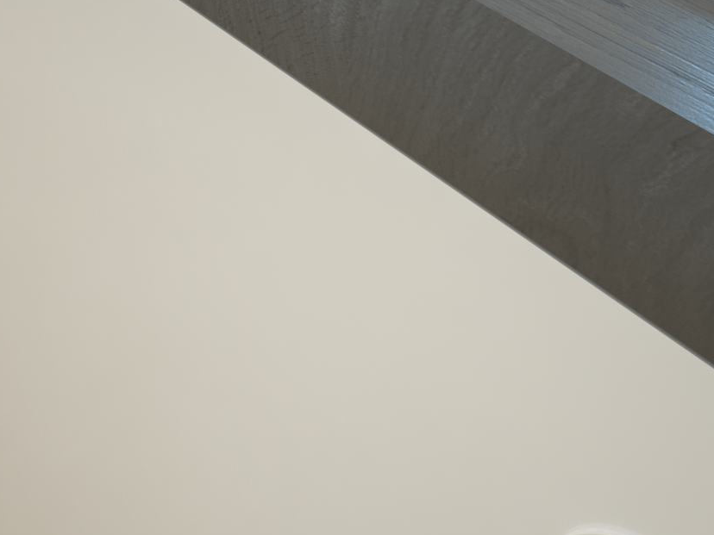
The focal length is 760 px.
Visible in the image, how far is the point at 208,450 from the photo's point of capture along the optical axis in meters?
0.30

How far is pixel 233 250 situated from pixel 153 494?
0.53ft

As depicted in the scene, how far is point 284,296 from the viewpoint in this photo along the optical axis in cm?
23

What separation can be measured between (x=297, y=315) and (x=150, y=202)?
67 mm

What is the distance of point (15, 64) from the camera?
0.27 meters

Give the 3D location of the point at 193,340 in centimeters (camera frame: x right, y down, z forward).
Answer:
(-6, 3, 27)

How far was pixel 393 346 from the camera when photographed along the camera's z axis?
21cm

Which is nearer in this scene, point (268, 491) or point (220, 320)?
point (220, 320)

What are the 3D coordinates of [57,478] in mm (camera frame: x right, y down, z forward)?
(-159, 111, 417)

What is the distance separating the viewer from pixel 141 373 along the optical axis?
305 millimetres

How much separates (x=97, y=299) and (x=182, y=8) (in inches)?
5.6

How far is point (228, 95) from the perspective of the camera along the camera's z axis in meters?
0.20

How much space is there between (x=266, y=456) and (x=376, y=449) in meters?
0.06

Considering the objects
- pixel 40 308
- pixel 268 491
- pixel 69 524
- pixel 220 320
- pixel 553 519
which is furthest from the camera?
pixel 69 524

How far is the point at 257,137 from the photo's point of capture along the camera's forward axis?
0.20 metres

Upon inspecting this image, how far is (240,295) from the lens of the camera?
24cm

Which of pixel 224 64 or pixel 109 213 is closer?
pixel 224 64

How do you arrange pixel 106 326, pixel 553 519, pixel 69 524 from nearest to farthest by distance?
1. pixel 553 519
2. pixel 106 326
3. pixel 69 524

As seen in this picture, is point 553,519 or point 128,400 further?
point 128,400

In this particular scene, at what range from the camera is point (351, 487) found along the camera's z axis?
25 centimetres

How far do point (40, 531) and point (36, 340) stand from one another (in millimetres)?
174

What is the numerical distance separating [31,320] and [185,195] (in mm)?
159

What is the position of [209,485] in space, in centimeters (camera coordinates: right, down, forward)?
(-6, 8, 31)
